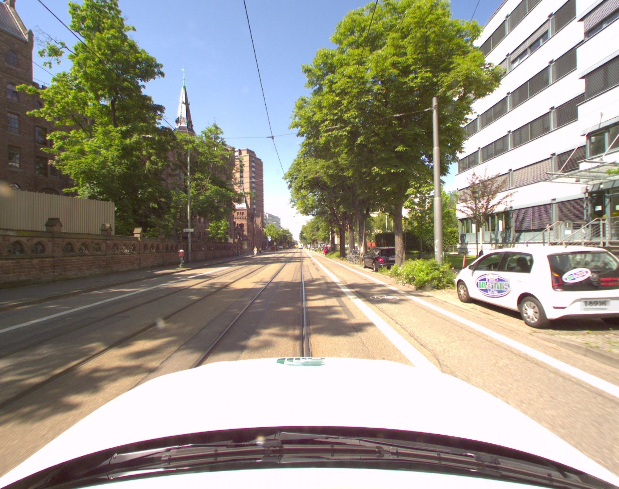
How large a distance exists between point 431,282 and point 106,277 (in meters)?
15.7

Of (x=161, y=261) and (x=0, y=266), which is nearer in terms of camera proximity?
(x=0, y=266)

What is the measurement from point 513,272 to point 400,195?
32.7ft

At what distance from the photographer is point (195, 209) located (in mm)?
32706

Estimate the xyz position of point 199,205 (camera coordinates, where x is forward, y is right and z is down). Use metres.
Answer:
(31.69, -11.90, -4.14)

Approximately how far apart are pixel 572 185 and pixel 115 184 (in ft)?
97.9

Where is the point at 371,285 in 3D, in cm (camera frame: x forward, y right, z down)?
(1115, 226, 151)

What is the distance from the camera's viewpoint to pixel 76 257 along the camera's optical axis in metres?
14.1

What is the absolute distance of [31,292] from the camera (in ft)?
34.2

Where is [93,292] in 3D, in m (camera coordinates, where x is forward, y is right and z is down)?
(11.05, -8.25, 1.82)

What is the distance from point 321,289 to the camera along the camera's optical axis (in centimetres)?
1026

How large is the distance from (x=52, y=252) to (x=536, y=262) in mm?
17048

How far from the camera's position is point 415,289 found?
1065cm

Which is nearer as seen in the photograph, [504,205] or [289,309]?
[289,309]

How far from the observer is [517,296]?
243 inches

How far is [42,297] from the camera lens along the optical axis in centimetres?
940

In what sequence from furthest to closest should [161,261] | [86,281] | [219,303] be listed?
[161,261] → [86,281] → [219,303]

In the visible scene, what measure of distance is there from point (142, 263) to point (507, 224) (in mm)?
28627

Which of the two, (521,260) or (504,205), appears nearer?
(521,260)

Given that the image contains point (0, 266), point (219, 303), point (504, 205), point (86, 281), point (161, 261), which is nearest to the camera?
point (219, 303)

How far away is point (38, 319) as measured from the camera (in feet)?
21.6

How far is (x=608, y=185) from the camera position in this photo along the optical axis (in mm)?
15378

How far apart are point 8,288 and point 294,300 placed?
11.1 meters
